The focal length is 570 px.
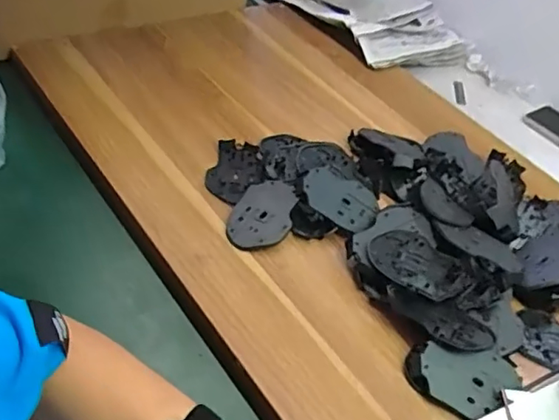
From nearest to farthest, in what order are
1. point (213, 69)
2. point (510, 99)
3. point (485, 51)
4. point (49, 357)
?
point (49, 357) < point (213, 69) < point (510, 99) < point (485, 51)

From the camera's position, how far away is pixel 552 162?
100.6 centimetres

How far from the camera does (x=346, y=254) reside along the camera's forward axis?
0.674m

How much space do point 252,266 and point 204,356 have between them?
120mm

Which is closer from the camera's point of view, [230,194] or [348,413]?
[348,413]

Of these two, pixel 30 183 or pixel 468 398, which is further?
pixel 30 183

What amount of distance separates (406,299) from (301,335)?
12.1cm

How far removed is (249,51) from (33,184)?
46.2cm

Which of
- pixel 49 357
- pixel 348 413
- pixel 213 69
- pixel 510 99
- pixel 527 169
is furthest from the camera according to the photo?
pixel 510 99

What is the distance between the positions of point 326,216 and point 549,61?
819 mm

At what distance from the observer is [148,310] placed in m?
0.622

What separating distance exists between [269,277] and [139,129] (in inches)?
11.83

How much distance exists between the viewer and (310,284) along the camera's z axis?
2.123 ft

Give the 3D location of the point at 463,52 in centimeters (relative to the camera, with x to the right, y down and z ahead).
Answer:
(34.9, -29.9, 113.7)

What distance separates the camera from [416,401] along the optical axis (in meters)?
0.562

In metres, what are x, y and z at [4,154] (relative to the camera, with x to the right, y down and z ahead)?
(-0.368, -0.075, 0.743)

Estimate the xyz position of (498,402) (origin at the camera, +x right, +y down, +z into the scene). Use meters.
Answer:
(0.212, 0.187, 0.556)

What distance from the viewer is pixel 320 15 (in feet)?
3.491

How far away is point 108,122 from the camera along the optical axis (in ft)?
2.651

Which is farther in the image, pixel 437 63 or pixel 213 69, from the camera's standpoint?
pixel 437 63

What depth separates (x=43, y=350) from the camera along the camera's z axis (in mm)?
370

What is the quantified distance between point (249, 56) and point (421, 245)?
20.22 inches

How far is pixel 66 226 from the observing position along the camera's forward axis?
68.3 centimetres
